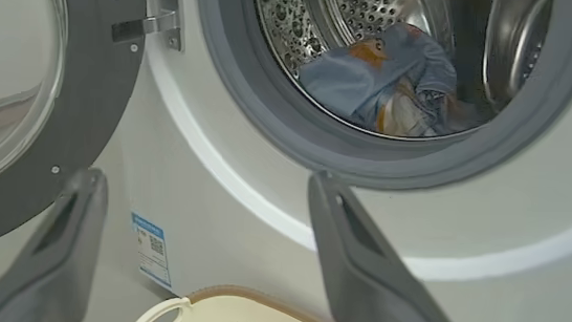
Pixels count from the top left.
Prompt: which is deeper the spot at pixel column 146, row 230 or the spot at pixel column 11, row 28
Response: the spot at pixel column 146, row 230

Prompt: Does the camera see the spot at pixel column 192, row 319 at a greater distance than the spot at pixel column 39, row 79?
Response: yep

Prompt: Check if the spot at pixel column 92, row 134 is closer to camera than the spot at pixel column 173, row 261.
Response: yep

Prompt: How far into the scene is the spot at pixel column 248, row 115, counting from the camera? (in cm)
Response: 51 centimeters

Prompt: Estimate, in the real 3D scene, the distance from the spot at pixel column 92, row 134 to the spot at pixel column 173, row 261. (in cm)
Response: 25 centimeters

